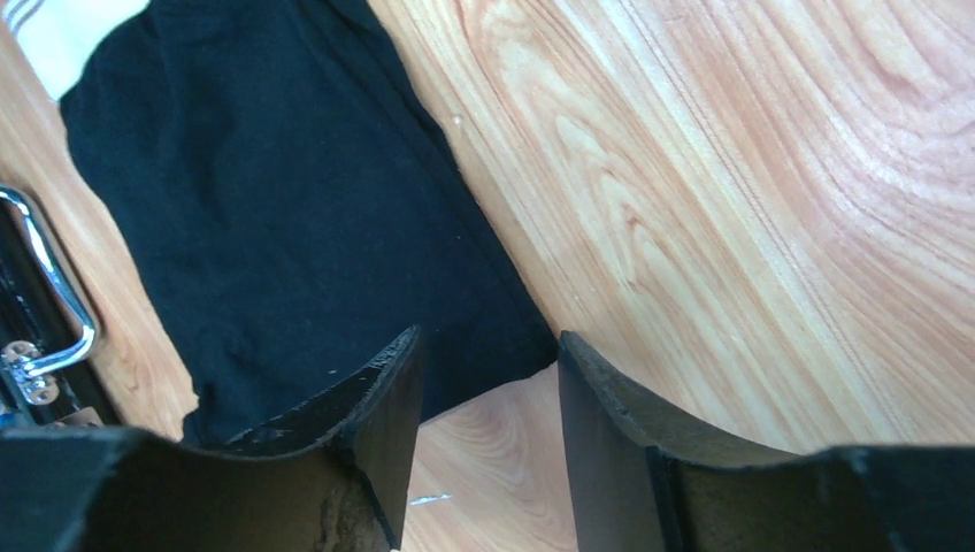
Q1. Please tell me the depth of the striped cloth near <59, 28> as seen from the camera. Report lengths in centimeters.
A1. roughly 19.2 centimeters

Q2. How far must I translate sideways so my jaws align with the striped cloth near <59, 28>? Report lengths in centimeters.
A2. 17.0 centimeters left

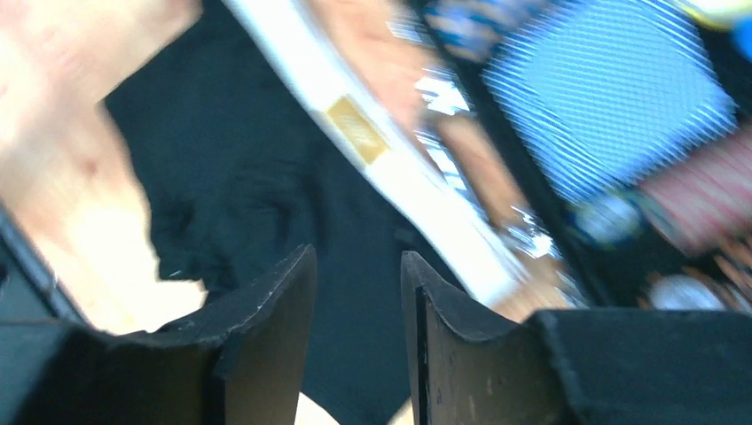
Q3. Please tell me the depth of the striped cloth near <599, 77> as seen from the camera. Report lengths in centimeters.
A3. roughly 20.5 centimeters

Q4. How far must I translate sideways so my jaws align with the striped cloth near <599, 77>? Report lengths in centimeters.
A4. 12.9 centimeters right

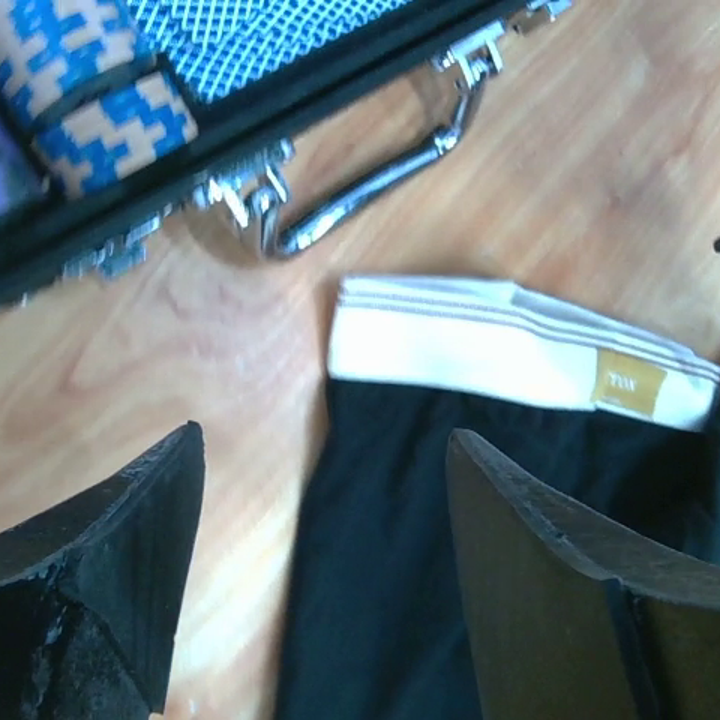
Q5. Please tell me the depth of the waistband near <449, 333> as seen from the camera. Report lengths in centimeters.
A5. roughly 24.4 centimeters

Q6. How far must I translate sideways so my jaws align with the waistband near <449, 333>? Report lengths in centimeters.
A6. 4.5 centimeters right

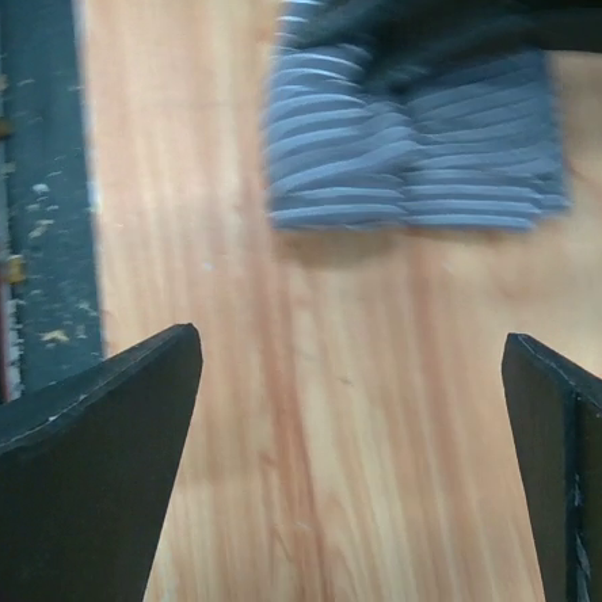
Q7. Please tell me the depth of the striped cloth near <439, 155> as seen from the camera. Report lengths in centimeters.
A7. roughly 23.5 centimeters

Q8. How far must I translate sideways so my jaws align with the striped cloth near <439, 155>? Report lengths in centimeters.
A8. 3.3 centimeters right

